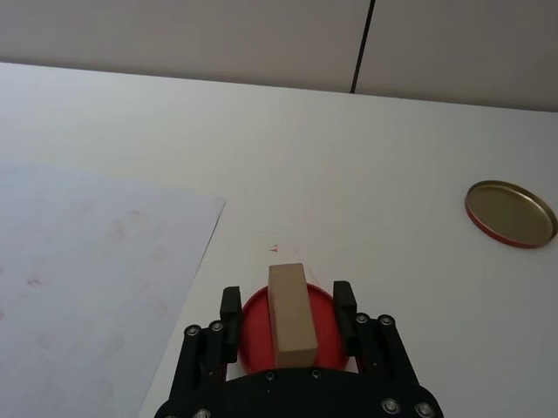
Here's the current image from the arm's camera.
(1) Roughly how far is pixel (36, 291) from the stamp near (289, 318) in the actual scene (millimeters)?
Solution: 160 mm.
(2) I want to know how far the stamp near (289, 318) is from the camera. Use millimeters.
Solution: 155 mm.
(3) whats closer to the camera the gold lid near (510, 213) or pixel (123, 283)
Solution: Pixel (123, 283).
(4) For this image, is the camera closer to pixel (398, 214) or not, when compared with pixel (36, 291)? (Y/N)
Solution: N.
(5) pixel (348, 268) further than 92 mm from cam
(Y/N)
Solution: Y.
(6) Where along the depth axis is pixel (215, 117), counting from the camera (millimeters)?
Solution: 331 mm.
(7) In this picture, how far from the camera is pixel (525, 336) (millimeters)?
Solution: 204 mm.
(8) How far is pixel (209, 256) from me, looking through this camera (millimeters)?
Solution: 230 mm.
